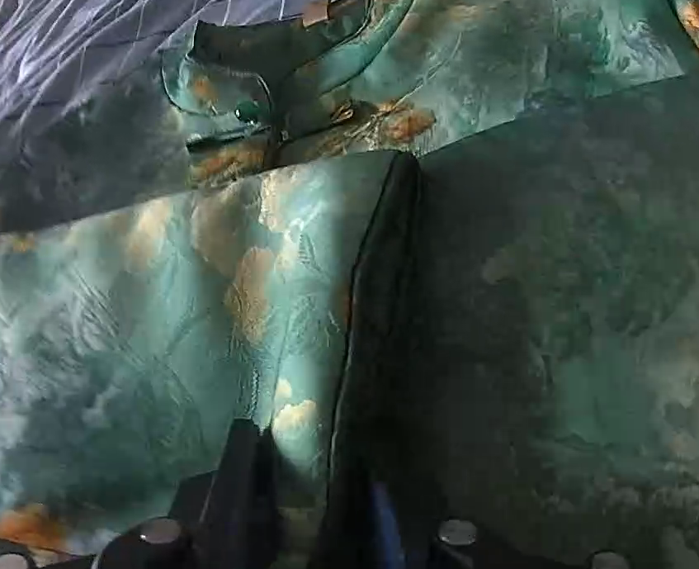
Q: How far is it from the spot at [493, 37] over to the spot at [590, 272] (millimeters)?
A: I'd say 125 millimeters.
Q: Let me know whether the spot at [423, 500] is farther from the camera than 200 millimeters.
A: No.
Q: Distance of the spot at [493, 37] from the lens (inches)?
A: Somewhere near 7.3 inches.
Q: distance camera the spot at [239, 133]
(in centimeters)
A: The spot at [239, 133] sits about 22.1 centimeters away.
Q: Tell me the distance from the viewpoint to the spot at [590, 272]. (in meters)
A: I'd estimate 0.109 meters.
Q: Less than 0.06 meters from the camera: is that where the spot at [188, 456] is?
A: No.
